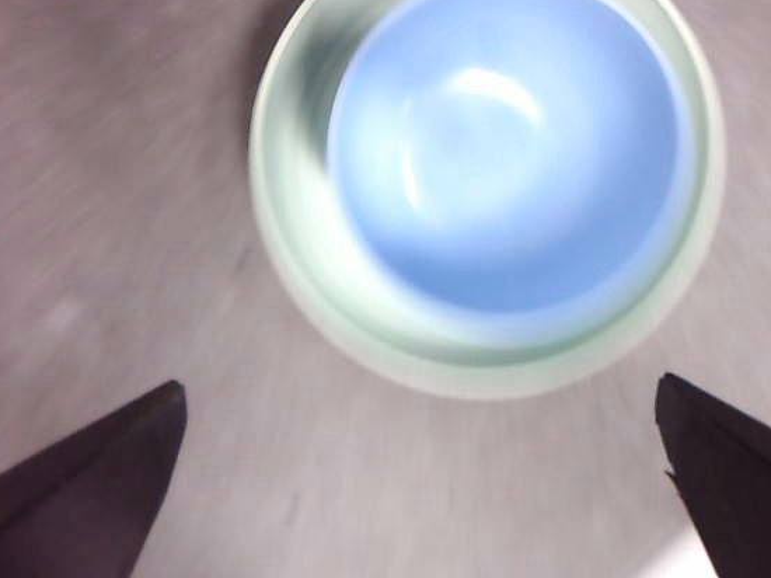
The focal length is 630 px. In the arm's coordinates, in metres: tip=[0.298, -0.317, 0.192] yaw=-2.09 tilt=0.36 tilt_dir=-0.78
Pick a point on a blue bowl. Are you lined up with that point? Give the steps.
Blue bowl: at (515, 163)
Spot straight below the gripper: (392, 304)
Offset right in the image ~ 0.056 m
Offset up in the image ~ 0.064 m
Image right, in the arm's axes = (cos(yaw), sin(yaw)) = (cos(-2.09), sin(-2.09)) = (-0.496, -0.868)
Image up, in the arm's axes = (-sin(yaw), cos(yaw)) = (0.868, -0.496)
Move = offset right * image right + offset up * image up = 0.056 * (-0.496, -0.868) + 0.064 * (0.868, -0.496) = (0.028, -0.080) m
Goal = tip + move = (0.298, -0.317) + (0.028, -0.080) = (0.326, -0.397) m
Distance to move = sqrt(0.028**2 + (-0.080)**2) = 0.085 m
Lined up (within 0.02 m)? 0.085 >= 0.02, so no
